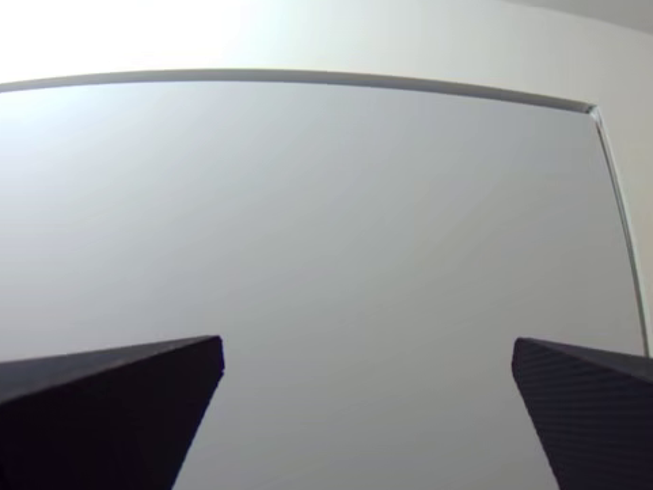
more distant of the surface at (122, 34) / the surface at (316, 479): The surface at (122, 34).
the surface at (133, 122) distance to camera: 0.978 m.
farther item, the surface at (348, 390) vs the surface at (258, 102): The surface at (258, 102).
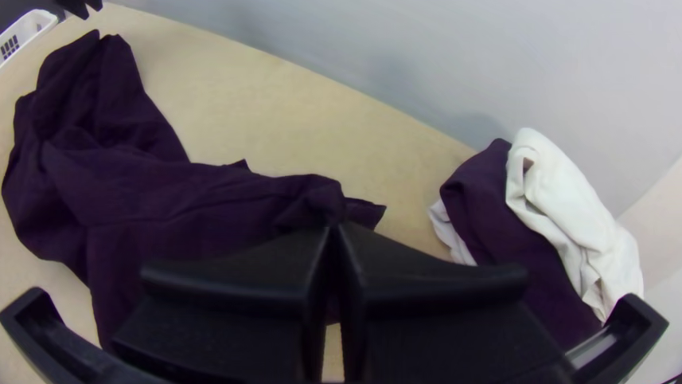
more distant of the surface at (543, 278) / the surface at (286, 134): The surface at (286, 134).
the surface at (270, 67) distance to camera: 0.350 m.
farther item, the surface at (116, 134) vs the surface at (406, 98): The surface at (406, 98).
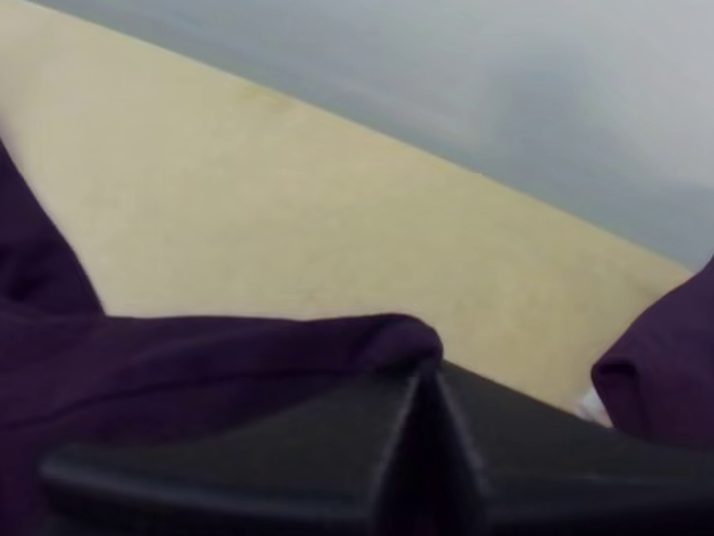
more distant of the surface at (598, 353) / the surface at (112, 53): The surface at (112, 53).
the surface at (42, 220) distance to camera: 0.278 m.
farther item, the surface at (412, 50) vs the surface at (500, 372): The surface at (412, 50).
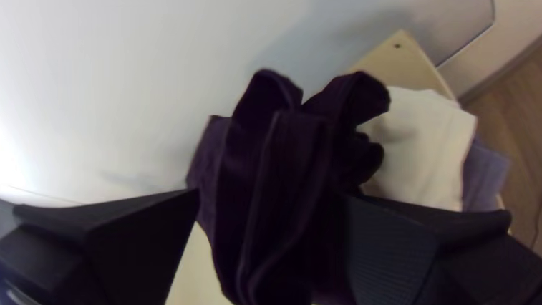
more distant of the surface at (404, 46) / the surface at (149, 86): The surface at (149, 86).
the surface at (328, 54) distance to camera: 0.464 m.
farther item, the surface at (85, 21) vs the surface at (171, 126): The surface at (171, 126).
